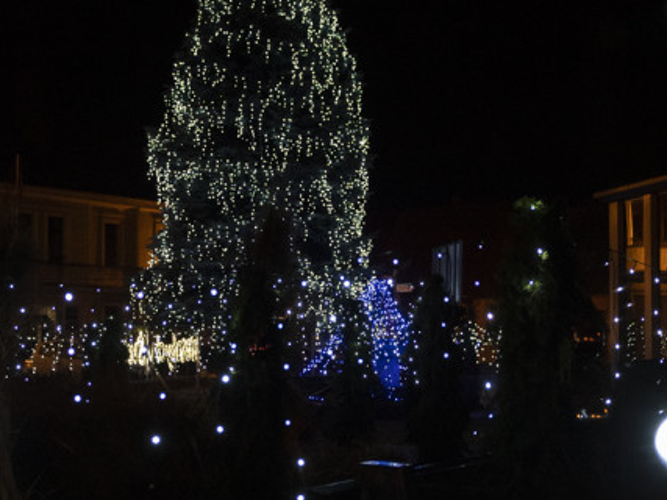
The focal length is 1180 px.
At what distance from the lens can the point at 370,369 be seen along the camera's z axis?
19.2 meters

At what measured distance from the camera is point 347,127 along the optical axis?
93.2 ft

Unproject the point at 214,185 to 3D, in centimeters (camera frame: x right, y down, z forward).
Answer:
(-277, -151, 2754)

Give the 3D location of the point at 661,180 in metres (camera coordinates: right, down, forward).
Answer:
(7.74, -1.62, 29.09)

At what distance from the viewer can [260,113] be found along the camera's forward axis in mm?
27800

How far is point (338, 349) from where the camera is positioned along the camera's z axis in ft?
58.7

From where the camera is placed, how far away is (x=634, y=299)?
39007 millimetres

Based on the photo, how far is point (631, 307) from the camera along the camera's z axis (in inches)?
1477

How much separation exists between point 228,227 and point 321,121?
10.9 feet

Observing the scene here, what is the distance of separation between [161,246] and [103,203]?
52.8 feet

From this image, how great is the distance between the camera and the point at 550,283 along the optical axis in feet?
16.9

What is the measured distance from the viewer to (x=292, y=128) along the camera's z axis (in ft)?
91.6

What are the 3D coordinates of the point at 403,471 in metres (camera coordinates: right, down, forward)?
(0.30, 0.95, 5.10)

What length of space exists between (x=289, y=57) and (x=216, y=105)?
2.07m

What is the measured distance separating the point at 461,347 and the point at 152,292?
40.8 feet

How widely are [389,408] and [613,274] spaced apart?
5826 mm

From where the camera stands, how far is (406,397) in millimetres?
21147
